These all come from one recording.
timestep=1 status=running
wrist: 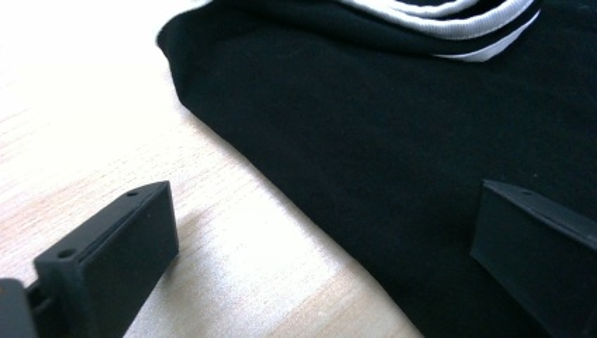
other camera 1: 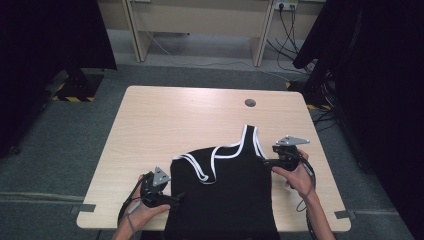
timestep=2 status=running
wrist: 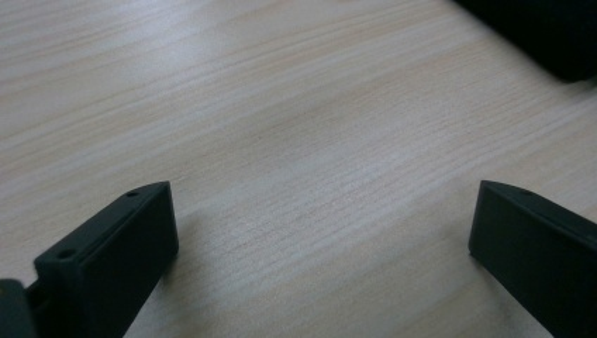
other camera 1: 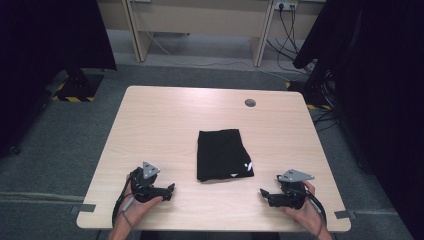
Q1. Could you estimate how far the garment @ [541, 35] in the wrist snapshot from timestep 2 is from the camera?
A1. 144 mm.

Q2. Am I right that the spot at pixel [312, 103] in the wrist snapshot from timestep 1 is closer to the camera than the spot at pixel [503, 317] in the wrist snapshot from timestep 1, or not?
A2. No.

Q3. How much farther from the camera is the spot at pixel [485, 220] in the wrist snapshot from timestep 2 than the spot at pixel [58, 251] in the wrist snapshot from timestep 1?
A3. 26 mm.

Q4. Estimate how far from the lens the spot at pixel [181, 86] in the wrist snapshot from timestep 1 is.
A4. 115 mm.

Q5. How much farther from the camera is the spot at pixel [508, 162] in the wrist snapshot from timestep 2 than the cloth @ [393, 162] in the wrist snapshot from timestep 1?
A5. 20 mm.

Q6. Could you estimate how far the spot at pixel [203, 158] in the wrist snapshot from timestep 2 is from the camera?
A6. 116 mm.

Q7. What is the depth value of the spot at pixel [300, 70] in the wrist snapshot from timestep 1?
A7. 121 mm.

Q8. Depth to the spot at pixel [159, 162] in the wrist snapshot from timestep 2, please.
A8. 115 mm.

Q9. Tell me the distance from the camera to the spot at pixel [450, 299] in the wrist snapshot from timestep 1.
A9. 78 mm.

